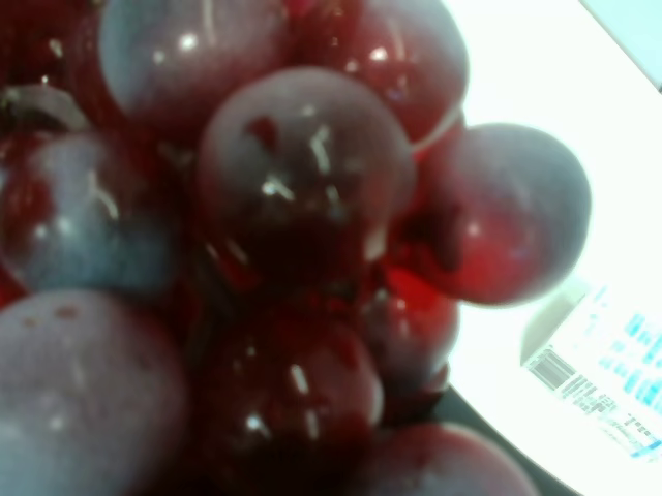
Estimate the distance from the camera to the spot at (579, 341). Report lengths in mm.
311 mm
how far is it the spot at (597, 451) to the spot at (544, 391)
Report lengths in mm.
39 mm
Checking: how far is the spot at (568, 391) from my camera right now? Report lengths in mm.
325 mm
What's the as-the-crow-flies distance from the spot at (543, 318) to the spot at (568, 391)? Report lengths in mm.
46 mm
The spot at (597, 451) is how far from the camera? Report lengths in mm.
333 mm
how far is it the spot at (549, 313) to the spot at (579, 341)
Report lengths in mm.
47 mm
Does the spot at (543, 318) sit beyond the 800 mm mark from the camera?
no
